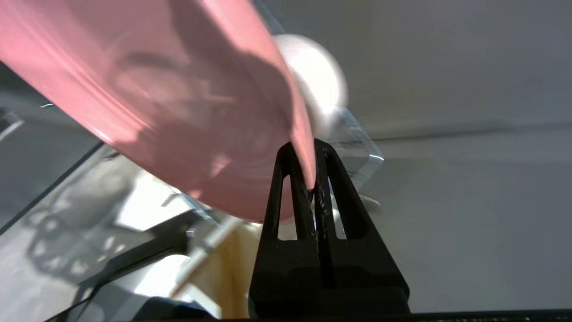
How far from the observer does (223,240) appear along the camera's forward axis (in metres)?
0.288

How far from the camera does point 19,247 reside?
726mm

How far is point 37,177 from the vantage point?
608 millimetres

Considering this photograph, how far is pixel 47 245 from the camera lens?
2.442ft

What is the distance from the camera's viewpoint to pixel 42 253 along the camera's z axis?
2.438ft

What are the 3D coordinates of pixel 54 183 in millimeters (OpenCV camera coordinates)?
(-554, 43, 689)

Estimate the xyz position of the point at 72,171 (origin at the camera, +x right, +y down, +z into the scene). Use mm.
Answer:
(-529, 14, 714)

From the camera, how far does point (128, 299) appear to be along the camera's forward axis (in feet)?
1.919

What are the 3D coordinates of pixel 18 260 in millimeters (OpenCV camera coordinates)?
(-674, 239, 730)

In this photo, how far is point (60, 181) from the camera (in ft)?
2.317

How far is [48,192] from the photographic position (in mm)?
709

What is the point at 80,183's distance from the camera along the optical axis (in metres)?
0.747
